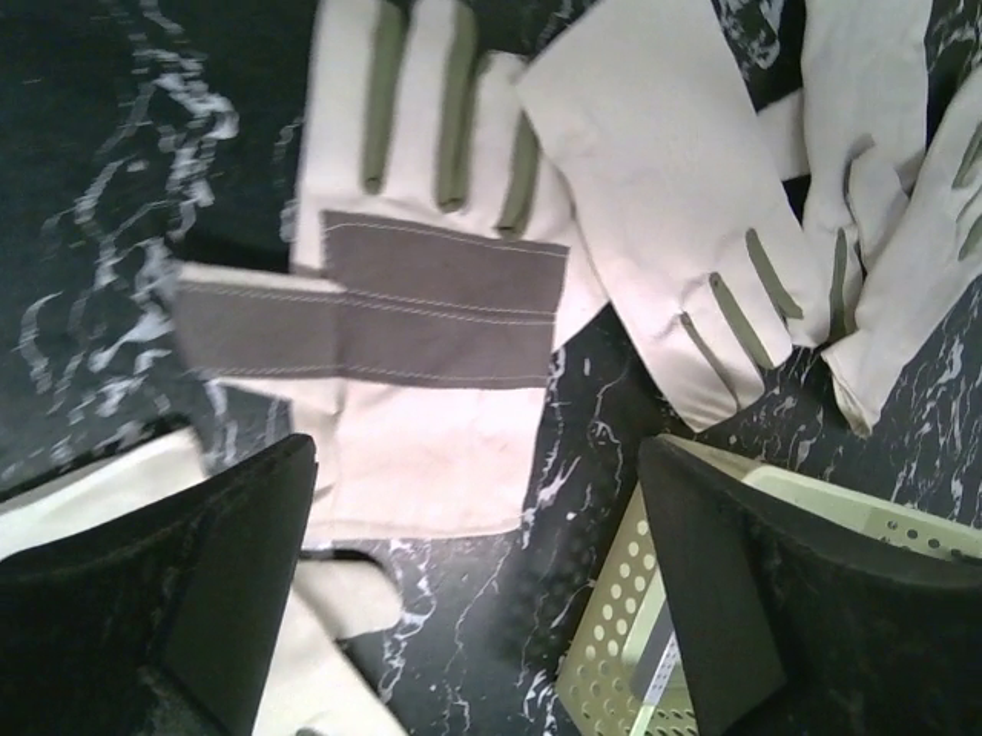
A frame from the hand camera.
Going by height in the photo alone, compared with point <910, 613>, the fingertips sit higher.
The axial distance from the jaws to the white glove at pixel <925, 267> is 10.4 inches.
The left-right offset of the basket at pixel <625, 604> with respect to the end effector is 3.5 inches to the right.
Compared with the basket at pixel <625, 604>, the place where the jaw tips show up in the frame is higher.
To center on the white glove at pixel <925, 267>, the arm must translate right.
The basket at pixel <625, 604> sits 14.4 inches from the camera.
